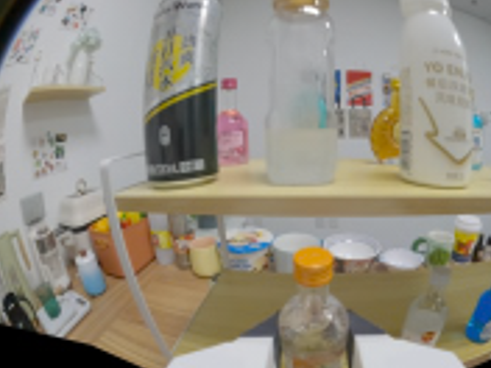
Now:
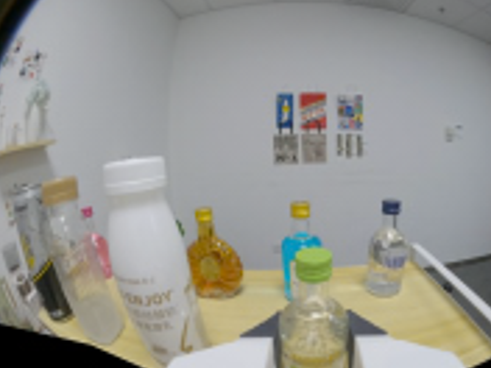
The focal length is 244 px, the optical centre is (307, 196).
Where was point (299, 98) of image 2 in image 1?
[346, 75]
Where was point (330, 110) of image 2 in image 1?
[375, 88]
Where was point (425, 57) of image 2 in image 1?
hidden
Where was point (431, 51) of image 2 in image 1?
[465, 40]
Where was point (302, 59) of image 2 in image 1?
[348, 39]
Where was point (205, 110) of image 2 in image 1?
[251, 83]
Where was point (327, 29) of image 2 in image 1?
[370, 12]
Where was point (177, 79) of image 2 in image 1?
[221, 53]
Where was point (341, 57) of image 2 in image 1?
[385, 39]
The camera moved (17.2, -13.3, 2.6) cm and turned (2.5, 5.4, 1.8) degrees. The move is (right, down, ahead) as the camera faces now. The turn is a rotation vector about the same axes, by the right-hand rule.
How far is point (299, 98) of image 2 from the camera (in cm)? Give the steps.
In image 1: (346, 75)
Lens distortion: too large to triangulate
Estimated depth ≈ 179.7 cm
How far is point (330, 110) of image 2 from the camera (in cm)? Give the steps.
In image 1: (375, 88)
Lens distortion: too large to triangulate
Estimated depth ≈ 182.9 cm
